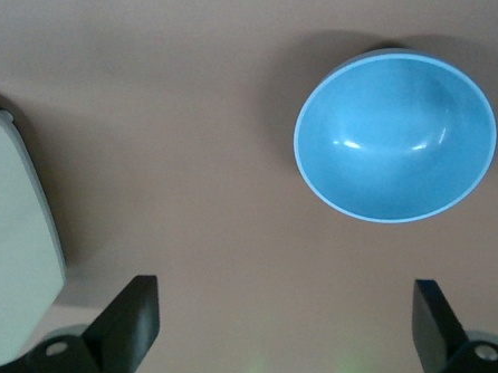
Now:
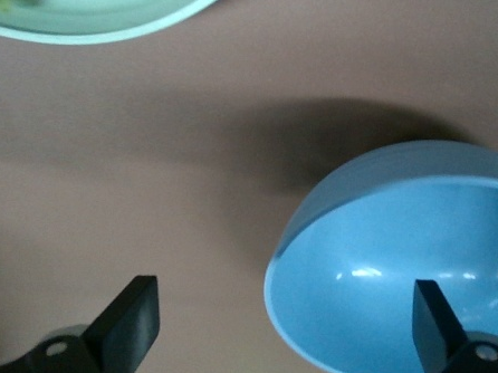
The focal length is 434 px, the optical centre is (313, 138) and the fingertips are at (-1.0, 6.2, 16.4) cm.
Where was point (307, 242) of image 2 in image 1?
[319, 109]
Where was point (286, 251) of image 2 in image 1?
[306, 111]
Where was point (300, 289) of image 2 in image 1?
[315, 145]
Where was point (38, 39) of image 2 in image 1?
out of view
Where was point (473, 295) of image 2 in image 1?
[423, 159]
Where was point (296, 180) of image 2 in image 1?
[311, 85]
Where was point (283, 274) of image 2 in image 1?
[305, 131]
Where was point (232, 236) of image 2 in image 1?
[267, 131]
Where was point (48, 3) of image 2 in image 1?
out of view
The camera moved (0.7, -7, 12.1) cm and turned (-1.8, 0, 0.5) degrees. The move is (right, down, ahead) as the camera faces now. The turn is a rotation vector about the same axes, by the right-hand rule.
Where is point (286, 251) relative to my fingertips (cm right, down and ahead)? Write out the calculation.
Match in image 1: (306, 111)
Lens distortion: small
Corrected for the turn = (306, 111) rotated by (1.8, 0, -0.5) degrees = (306, 97)
Parallax in y = 97 − 251 = -154 px
Pixels from centre = 97 − 138 = -41 px
Depth = (focal length × move down − pixels from centre × move ahead) / parallax = (434 × (-7) − (-41) × 12.1) / (-154) = (-3038 − (-496.1)) / (-154) = -2541.9 / (-154) = 16.5 cm
Right of the camera = (x − centre x) × depth / focal length = (286 − 313) × 16.5 / 434 = -1.0 cm
Down from the camera = (y − centre y) × depth / focal length = (251 − 138) × 16.5 / 434 = 4.3 cm
Offset = (right, down, depth) − fingertips = (-1.0, 4.3, 16.5) − (-1.0, 6.2, 16.4) = (0.0, -1.9, 0.1) cm
Would the fingertips close on that exact spot? no
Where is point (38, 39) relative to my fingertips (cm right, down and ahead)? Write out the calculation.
Match in image 1: out of view, so can't triangulate
Depth ≈ 14.8 cm
Right of the camera = (x − centre x) × depth / focal length = (38 − 313) × 14.8 / 434 = -9.4 cm
Down from the camera = (y − centre y) × depth / focal length = (39 − 138) × 14.8 / 434 = -3.4 cm
Offset = (right, down, depth) − fingertips = (-9.4, -3.4, 14.8) − (-1.0, 6.2, 16.4) = (-8.4, -9.6, -1.6) cm
Would the fingertips close on that exact spot? no
